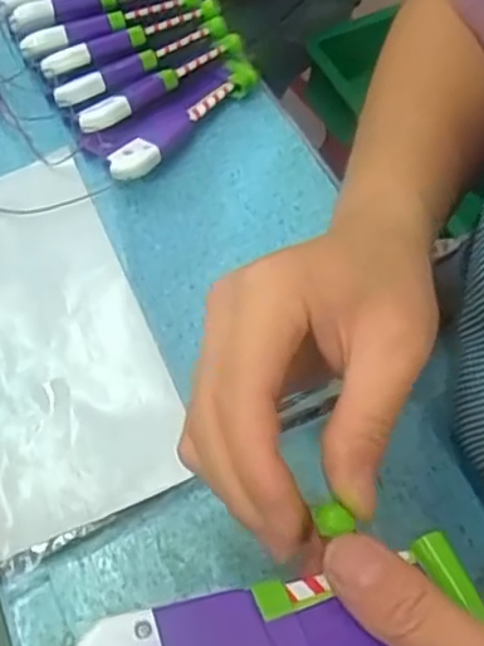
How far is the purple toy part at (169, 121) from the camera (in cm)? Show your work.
Edge pixels: (104, 162), (256, 76)
Physical size ~ 10.3 cm
Apparent size = sqrt((256 - 104)**2 + (162 - 76)**2) = 175 px
Focal length ~ 730 px
Depth = focal length * physical size / apparent size = 730 * 10.3 / 175 = 43.0 cm
